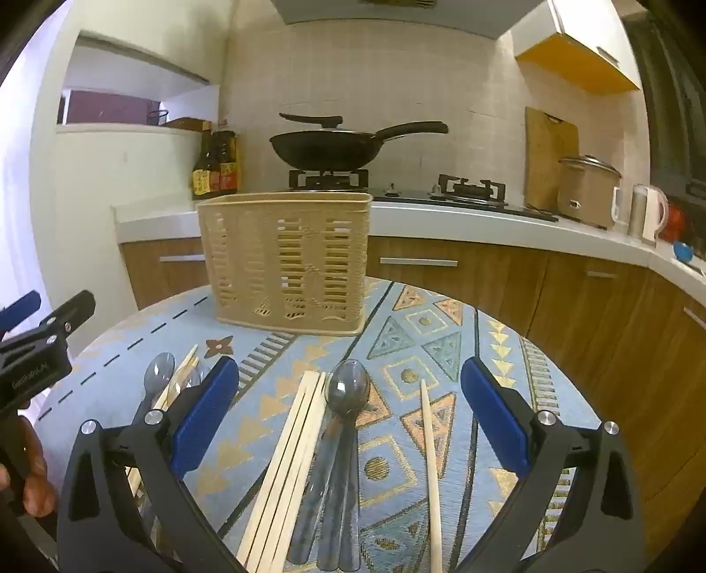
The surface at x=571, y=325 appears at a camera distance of 0.533 meters.
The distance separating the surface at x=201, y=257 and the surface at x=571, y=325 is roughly 0.901 meters.
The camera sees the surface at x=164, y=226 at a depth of 0.463 meters.
